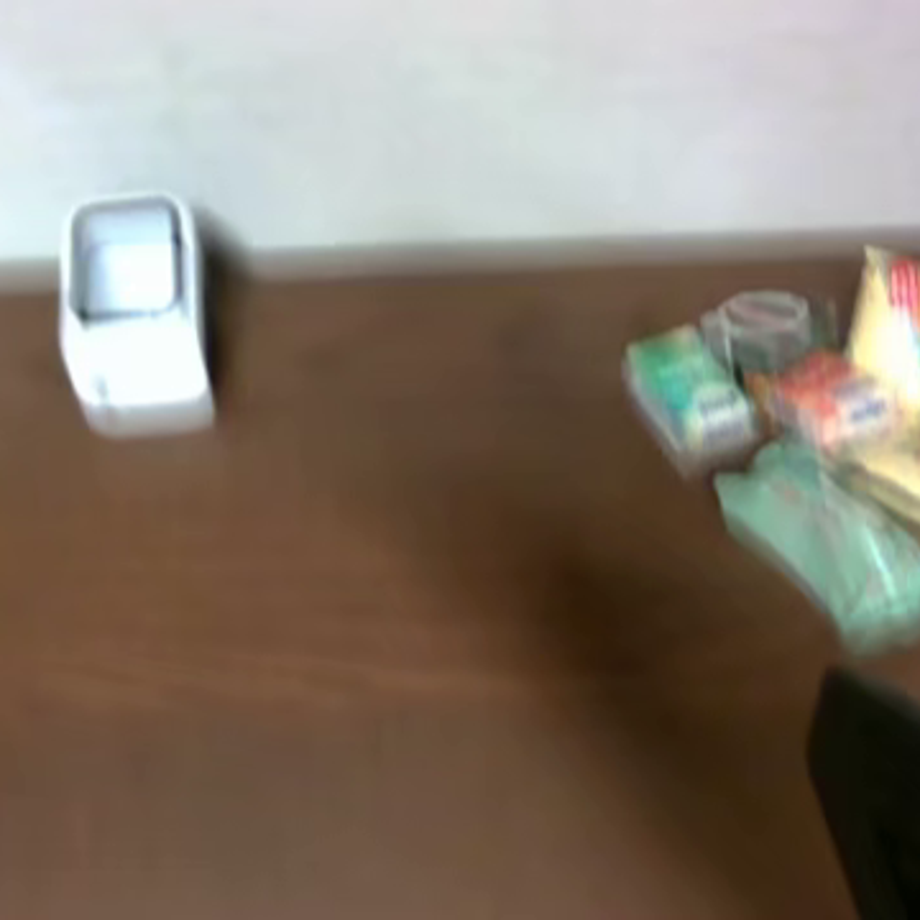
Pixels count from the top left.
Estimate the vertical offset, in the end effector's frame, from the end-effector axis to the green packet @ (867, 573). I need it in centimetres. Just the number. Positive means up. -16.2
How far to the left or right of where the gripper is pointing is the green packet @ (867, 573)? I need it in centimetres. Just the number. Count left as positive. -25.7
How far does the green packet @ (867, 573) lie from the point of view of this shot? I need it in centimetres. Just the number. 42.8
